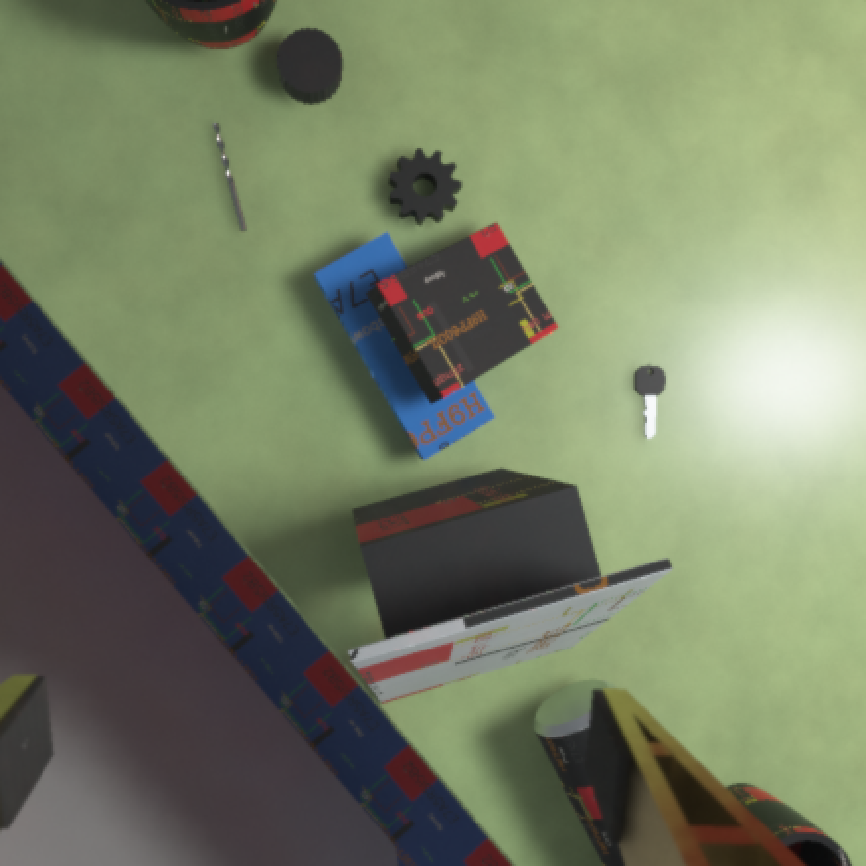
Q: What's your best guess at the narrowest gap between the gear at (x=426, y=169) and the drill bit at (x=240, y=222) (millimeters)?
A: Roughly 86 millimeters
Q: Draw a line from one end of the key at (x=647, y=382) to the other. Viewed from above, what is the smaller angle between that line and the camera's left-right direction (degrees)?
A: Roughly 88°
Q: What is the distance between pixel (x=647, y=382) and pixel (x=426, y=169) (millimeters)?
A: Roughly 186 millimeters
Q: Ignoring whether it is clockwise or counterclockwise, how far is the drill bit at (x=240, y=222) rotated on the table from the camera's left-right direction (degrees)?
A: Roughly 75°
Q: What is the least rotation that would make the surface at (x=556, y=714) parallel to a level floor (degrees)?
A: Roughly 89°
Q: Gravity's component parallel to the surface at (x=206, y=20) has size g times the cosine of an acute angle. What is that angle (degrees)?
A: Roughly 2°
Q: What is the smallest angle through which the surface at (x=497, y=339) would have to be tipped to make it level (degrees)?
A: Roughly 21°
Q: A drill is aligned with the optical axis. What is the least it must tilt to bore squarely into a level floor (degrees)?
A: Roughly 7°
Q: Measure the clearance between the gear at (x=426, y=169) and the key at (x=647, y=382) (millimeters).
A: Roughly 148 millimeters
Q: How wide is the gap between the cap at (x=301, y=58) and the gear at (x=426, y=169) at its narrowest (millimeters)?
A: Roughly 56 millimeters
